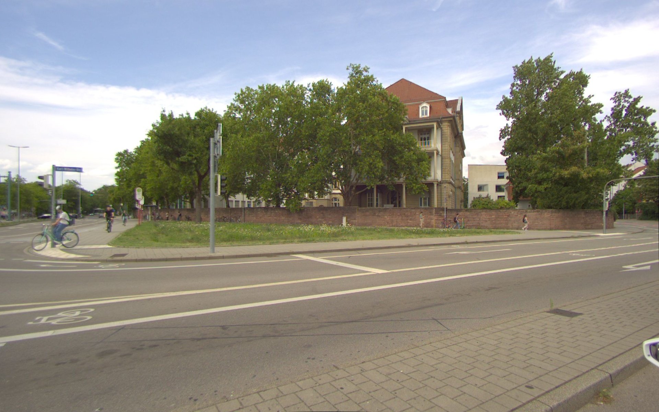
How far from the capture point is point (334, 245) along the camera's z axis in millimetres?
16637

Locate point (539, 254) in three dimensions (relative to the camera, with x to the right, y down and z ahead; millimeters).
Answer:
(8219, 1741, 13405)

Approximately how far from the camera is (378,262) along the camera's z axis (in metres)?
11.1

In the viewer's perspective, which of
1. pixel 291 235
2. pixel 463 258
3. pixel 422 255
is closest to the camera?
pixel 463 258

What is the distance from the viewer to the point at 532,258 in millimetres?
11906

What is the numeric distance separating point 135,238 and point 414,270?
14.6m

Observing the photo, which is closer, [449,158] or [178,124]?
[178,124]

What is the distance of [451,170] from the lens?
189 feet

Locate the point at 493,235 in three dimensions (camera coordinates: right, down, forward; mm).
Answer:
(11447, 1856, 23982)

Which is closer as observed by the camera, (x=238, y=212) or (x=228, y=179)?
(x=228, y=179)

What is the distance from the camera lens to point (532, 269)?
374 inches

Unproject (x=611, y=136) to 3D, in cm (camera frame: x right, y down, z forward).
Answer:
(3004, -744, 3633)

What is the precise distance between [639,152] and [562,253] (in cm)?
3420

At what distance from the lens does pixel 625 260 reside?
37.3 feet

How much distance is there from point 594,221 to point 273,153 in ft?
140

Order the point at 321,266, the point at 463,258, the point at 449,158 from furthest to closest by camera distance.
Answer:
the point at 449,158
the point at 463,258
the point at 321,266

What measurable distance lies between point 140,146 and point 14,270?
223 ft

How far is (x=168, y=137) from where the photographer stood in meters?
27.8

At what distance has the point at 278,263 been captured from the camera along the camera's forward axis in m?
11.1

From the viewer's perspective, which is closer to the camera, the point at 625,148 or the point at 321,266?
the point at 321,266

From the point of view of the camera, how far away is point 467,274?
8.64 m

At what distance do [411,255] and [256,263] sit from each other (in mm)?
6020

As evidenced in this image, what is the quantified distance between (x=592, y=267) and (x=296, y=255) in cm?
956
